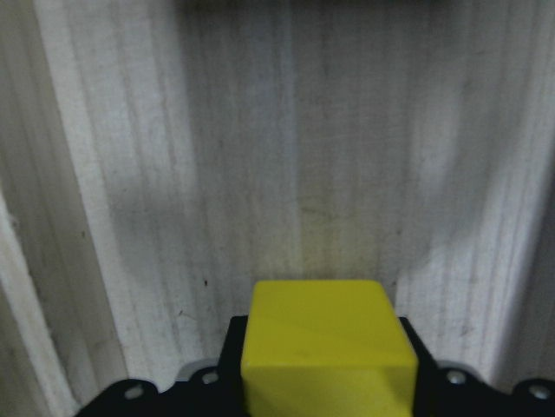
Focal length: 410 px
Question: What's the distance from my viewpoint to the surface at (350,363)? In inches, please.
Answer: 4.3 in.

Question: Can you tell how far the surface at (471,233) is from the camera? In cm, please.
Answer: 15.2 cm.

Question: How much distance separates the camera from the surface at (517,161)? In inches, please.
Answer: 5.6 in.

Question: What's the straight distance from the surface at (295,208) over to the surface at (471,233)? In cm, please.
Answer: 6.7 cm.

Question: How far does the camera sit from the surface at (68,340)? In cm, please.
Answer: 14.8 cm.

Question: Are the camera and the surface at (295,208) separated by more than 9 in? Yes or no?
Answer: No.

